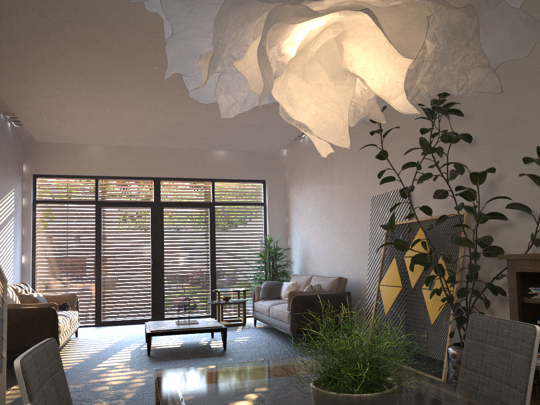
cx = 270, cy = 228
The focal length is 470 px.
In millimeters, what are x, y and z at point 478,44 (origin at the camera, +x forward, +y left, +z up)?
(1221, -545, 481)

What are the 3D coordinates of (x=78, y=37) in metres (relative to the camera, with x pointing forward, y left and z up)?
(4.62, 1.89, 1.89)

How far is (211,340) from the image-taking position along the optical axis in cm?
696

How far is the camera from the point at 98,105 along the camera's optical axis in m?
6.61

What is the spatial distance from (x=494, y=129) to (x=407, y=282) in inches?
73.6

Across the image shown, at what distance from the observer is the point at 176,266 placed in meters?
9.48

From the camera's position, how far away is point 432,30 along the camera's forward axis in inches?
51.6

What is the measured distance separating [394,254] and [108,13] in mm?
3982

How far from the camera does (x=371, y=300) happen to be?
619 cm

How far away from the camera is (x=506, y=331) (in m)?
1.76

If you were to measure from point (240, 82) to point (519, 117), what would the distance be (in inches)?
131

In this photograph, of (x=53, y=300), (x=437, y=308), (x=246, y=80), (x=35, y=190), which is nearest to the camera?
(x=246, y=80)

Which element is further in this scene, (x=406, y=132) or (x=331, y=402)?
(x=406, y=132)

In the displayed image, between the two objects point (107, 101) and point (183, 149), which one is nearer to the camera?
point (107, 101)

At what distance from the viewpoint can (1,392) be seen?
12.5 feet

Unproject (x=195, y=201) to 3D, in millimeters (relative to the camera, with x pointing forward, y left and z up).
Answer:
(9689, 1548, 561)

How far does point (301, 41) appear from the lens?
1.21 meters

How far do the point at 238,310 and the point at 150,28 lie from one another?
6.11m

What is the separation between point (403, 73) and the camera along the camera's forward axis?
1.24m

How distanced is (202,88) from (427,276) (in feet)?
12.9

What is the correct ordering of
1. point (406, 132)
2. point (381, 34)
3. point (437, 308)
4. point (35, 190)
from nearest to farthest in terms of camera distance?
1. point (381, 34)
2. point (437, 308)
3. point (406, 132)
4. point (35, 190)

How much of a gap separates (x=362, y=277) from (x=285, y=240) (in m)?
3.41
